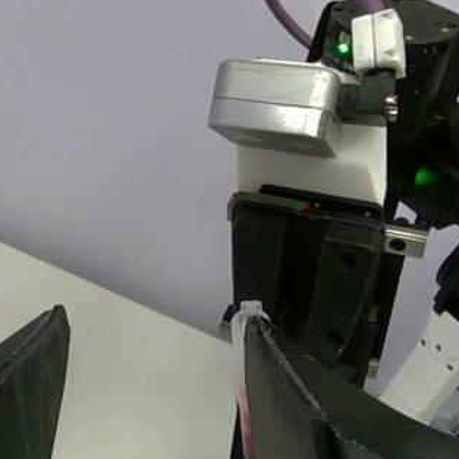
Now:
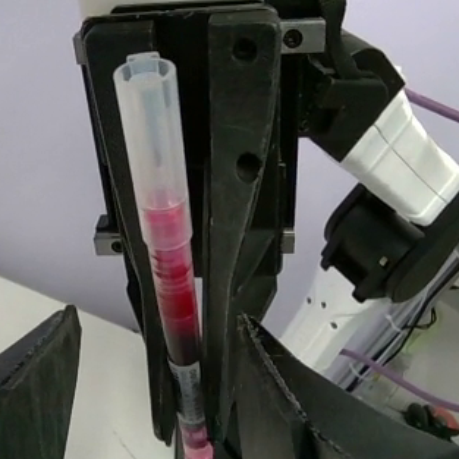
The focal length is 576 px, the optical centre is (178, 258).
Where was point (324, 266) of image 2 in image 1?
[438, 310]
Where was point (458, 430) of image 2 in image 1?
out of view
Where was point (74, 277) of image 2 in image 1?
[202, 304]
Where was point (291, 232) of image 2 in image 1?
moved
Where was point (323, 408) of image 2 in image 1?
on the gripper
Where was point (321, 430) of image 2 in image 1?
on the gripper
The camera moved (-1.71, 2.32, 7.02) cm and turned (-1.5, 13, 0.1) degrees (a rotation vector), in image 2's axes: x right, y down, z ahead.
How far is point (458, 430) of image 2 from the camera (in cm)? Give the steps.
Same point in image 1: out of view, so can't triangulate
Depth by eye ≈ 112.3 cm
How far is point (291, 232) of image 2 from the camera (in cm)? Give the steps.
Same point in image 1: it moved, so can't triangulate
Depth by eye ≈ 22.3 cm
